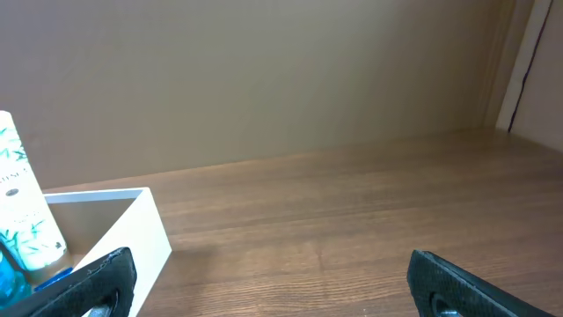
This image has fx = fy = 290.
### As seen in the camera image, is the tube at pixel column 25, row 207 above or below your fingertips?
above

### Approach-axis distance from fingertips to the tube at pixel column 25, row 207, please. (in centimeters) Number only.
19.9

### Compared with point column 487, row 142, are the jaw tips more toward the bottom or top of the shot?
bottom

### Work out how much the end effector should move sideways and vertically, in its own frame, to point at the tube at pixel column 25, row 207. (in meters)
left 0.294, then down 0.116

